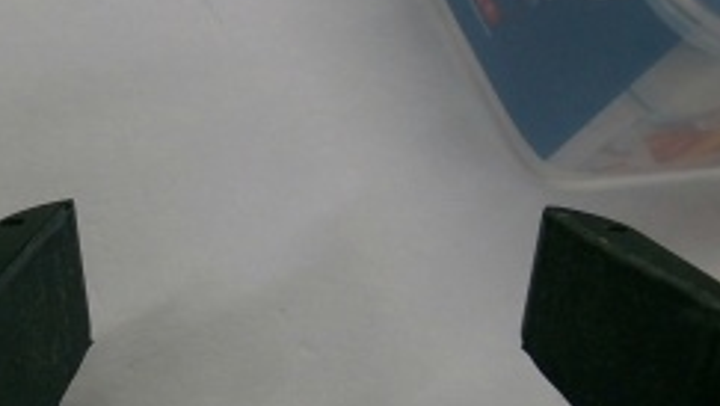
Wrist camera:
The container near (600, 66) lies at roughly 0.175 m from the camera.
Between the spot at (40, 363) and the spot at (558, 345), the one lying at greater depth is the spot at (558, 345).
Relative to the camera, the spot at (517, 161) sits at a depth of 0.195 m.
Out of the spot at (416, 188) and the spot at (226, 377), the one further from the camera is the spot at (416, 188).
Seen from the camera, the spot at (682, 226) lies at a depth of 0.210 m.
